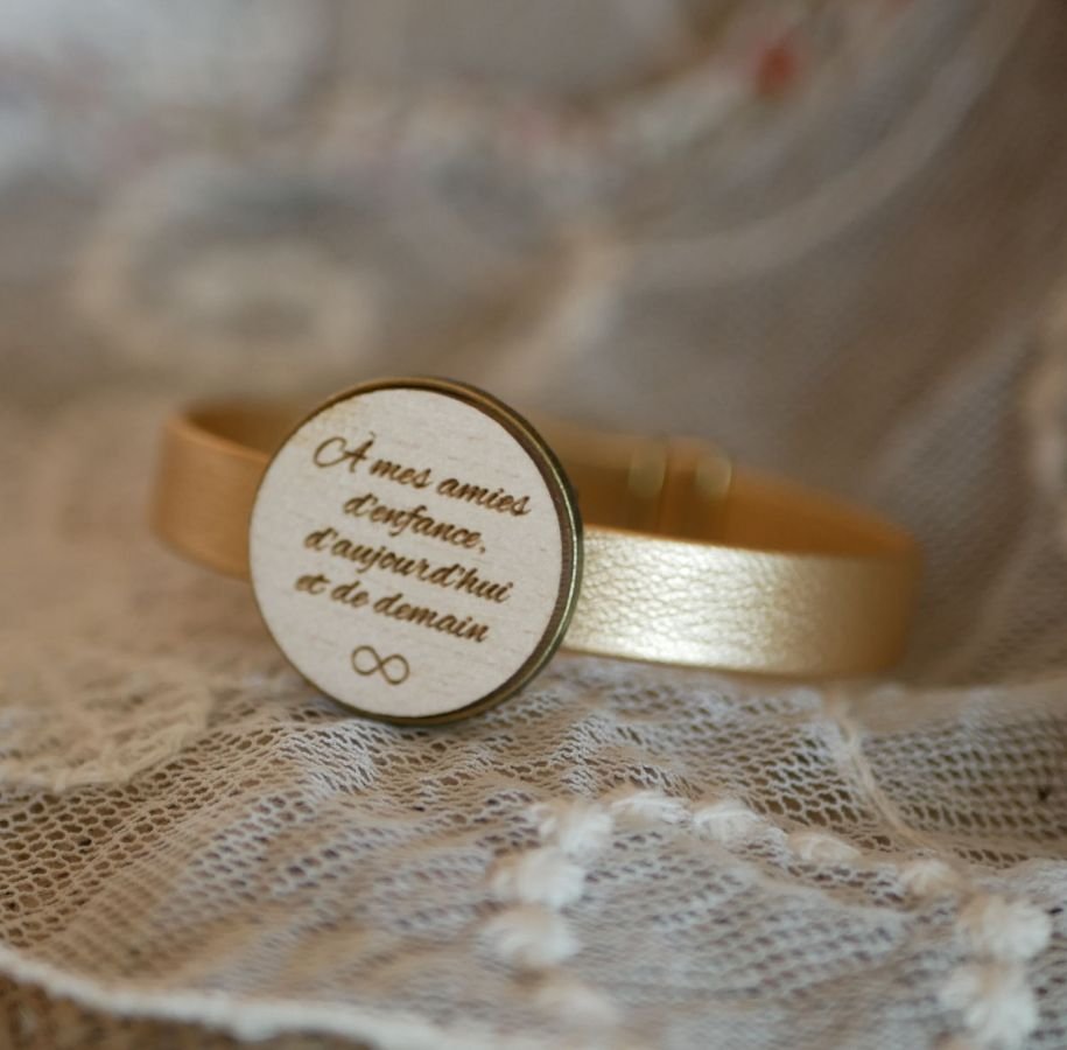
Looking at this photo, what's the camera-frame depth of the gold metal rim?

approximately 0.137m

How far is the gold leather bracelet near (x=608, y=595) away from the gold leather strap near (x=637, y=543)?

approximately 0.005m

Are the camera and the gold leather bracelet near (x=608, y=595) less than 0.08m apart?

nope

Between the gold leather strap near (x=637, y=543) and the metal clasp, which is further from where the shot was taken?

the metal clasp

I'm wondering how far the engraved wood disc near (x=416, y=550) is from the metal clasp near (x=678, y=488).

approximately 0.066m

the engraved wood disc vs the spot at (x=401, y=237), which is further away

the spot at (x=401, y=237)

